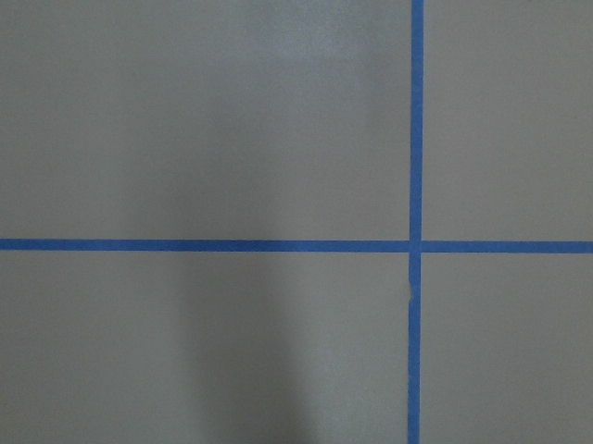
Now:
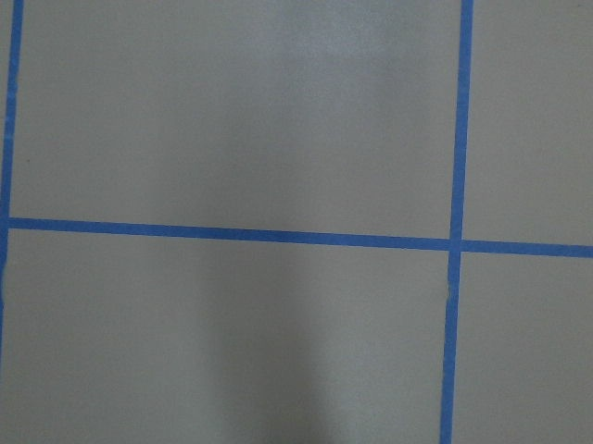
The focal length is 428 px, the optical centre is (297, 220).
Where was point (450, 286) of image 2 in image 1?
[412, 287]
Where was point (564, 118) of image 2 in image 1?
[518, 115]
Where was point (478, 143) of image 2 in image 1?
[434, 143]
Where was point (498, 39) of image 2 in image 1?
[449, 37]
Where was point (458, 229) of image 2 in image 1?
[417, 231]
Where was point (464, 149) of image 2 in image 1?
[420, 149]
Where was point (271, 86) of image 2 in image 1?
[224, 92]
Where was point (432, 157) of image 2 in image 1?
[388, 159]
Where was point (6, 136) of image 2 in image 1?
out of view
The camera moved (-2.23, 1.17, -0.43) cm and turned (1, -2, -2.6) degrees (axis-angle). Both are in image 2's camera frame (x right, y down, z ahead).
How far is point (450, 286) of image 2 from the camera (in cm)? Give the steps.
Same point in image 1: (412, 287)
Lens distortion: small
With the camera's turn undone = (412, 287) rotated by (-1, 2, 2.6) degrees = (425, 301)
Disparity in x = 425 - 450 = -25 px
Pixels from centre = 425 - 297 = 128 px
Depth = (focal length × move right - pixels from centre × move ahead) / disparity = (428 × (-2.23) - 128 × (-0.43)) / (-25) = (-954.44 - (-55.04)) / (-25) = -899.4 / (-25) = 36.0 cm
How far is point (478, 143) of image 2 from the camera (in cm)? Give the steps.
Same point in image 1: (434, 143)
Lens distortion: small
With the camera's turn undone = (434, 143) rotated by (-1, 2, 2.6) degrees = (453, 156)
Disparity in x = 453 - 478 = -25 px
Pixels from centre = 453 - 297 = 156 px
Depth = (focal length × move right - pixels from centre × move ahead) / disparity = (428 × (-2.23) - 156 × (-0.43)) / (-25) = (-954.44 - (-67.08)) / (-25) = -887.36 / (-25) = 35.5 cm
